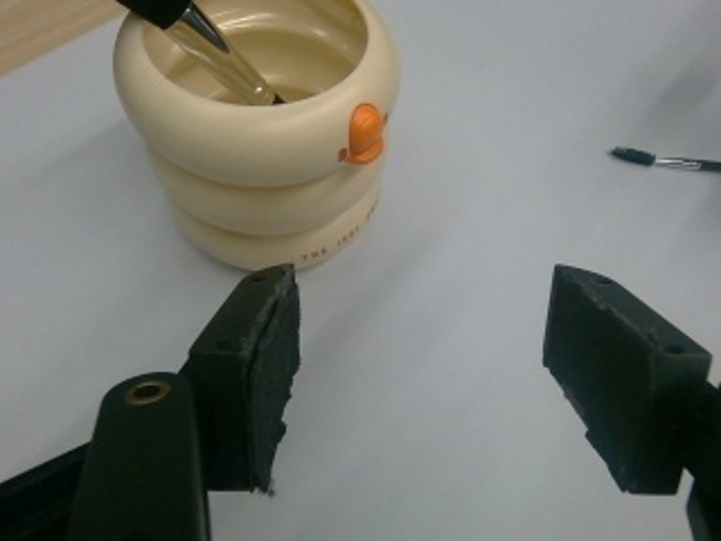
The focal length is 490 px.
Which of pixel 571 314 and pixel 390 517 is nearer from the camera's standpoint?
pixel 571 314

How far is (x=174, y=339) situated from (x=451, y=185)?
16.3 cm

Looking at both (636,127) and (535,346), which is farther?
(636,127)

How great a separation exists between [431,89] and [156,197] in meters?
0.175

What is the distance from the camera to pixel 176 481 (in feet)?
0.176

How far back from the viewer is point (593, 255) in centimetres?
25.7

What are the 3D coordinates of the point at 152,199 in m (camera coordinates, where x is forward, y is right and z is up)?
(0.250, -0.105, 0.036)

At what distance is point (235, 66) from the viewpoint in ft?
0.595

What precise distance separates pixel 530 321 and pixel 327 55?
0.157m

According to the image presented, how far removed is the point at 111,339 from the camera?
21.6 cm

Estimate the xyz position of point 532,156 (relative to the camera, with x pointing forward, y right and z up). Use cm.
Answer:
(28.6, 10.3, 6.8)

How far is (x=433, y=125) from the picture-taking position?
0.954 feet

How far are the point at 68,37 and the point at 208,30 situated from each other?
0.727 ft

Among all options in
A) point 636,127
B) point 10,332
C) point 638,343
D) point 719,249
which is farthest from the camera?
point 636,127

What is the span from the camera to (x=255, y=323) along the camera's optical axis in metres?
0.079

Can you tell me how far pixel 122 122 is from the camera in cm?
27.1

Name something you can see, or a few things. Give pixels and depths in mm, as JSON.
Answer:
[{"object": "cream holder", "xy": [262, 136], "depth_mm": 155}]

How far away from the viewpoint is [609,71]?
12.97 inches
